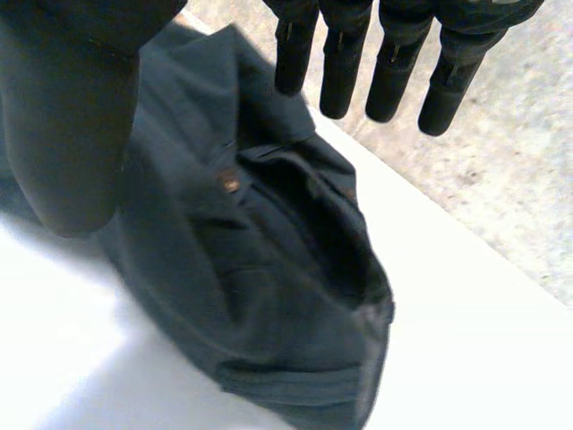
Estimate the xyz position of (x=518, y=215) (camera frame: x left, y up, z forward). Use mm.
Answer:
(-376, -5, 559)

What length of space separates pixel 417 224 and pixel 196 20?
67.4cm

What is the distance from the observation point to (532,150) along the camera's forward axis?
0.53 metres

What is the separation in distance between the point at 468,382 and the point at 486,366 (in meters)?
0.04

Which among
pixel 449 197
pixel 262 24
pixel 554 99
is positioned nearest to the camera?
pixel 554 99

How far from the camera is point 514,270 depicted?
0.56 meters

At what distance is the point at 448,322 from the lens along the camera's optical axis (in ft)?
1.07

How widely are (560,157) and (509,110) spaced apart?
99 mm

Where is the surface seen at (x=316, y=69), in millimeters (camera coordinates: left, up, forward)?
(-64, 277, 685)

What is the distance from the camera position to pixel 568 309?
547mm

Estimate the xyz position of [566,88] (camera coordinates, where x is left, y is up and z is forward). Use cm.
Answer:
(-40.2, 17.6, 49.6)

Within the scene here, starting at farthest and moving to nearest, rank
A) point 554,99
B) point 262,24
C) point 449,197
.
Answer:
point 262,24 → point 449,197 → point 554,99

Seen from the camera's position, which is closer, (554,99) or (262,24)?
(554,99)

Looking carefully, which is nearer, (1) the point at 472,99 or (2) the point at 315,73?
(1) the point at 472,99

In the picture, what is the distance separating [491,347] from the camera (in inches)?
13.04

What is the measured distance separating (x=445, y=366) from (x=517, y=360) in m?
0.12

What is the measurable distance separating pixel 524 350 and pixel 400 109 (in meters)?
0.42

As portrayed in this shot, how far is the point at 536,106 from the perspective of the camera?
0.52 m

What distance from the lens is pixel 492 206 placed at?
0.58 metres

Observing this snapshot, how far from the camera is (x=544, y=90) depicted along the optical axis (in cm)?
50.9

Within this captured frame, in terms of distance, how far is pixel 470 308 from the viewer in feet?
1.21

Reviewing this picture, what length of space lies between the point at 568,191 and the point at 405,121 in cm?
26.6

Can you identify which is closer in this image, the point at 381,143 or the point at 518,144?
the point at 518,144
